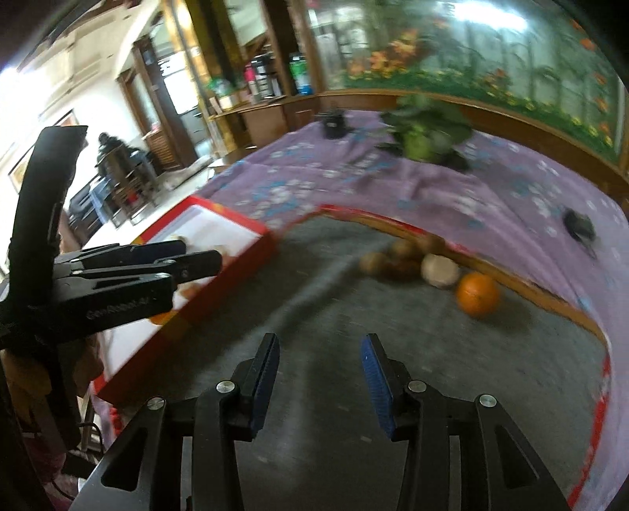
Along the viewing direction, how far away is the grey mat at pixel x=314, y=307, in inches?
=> 8 in
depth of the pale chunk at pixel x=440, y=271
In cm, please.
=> 18 cm
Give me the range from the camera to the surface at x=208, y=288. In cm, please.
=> 21 cm
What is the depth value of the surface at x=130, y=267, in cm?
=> 11 cm
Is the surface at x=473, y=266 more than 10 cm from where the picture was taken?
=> Yes
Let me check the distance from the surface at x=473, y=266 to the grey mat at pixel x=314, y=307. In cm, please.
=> 15 cm
